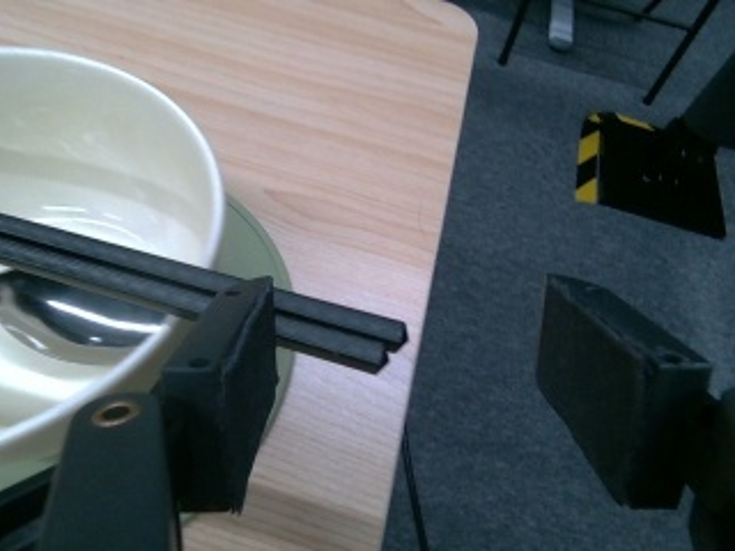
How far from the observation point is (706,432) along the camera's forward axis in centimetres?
6.6

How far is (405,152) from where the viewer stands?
0.250 m

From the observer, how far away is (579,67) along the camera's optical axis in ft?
4.771

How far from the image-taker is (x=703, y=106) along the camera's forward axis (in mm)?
1045

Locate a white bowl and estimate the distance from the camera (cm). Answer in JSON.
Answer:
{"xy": [51, 127], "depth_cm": 16.0}

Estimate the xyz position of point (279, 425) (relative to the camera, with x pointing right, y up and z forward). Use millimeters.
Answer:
(-31, -52, 173)

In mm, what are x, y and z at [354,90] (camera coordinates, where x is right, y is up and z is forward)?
(-7, 99, 268)

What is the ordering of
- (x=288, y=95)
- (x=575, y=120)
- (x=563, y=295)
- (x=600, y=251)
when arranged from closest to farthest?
(x=563, y=295)
(x=288, y=95)
(x=600, y=251)
(x=575, y=120)

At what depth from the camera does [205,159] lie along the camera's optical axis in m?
0.137

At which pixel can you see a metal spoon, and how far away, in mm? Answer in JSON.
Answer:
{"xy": [51, 308], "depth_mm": 144}

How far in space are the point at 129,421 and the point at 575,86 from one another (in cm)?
157.6

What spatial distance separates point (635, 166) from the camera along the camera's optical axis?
125.0 cm

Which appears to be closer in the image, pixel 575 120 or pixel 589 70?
pixel 575 120

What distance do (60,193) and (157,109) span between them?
0.055 m

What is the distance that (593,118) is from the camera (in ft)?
4.340

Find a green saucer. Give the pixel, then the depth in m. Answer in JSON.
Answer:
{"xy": [260, 237], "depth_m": 0.206}

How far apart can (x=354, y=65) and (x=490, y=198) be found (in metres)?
0.908

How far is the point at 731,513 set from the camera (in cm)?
6.1

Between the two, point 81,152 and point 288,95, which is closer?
point 81,152

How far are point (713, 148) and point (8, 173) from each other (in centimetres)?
139.3
